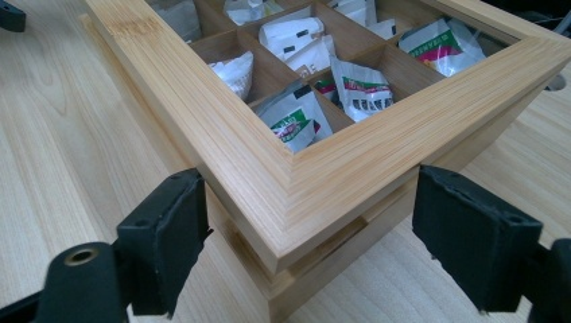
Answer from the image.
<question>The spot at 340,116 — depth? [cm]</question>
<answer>The depth of the spot at 340,116 is 14.7 cm.</answer>
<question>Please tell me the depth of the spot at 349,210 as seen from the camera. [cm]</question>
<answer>The spot at 349,210 is at a depth of 8.2 cm.</answer>
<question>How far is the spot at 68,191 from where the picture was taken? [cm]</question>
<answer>The distance from the camera to the spot at 68,191 is 20.3 cm.</answer>
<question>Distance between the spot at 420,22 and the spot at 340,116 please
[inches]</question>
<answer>In the real scene, the spot at 420,22 and the spot at 340,116 are separated by 5.8 in, point to point.</answer>
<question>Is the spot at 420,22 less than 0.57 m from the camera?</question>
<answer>Yes.</answer>
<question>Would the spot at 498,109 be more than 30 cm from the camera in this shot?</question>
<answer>No.</answer>
